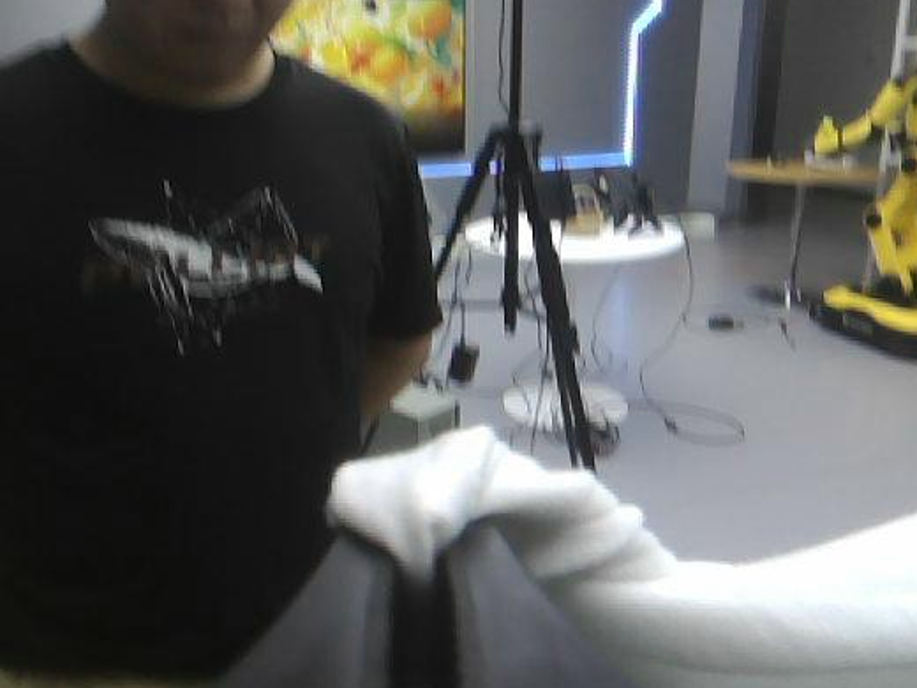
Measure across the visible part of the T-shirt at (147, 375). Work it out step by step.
Physical size ≈ 43.2 cm
Edge pixels: (141, 671), (153, 103)
Size in the image = √((153 − 141)² + (671 − 103)²) = 568 px
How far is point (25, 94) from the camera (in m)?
0.567
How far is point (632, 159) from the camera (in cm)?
522.7
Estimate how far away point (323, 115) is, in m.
0.656
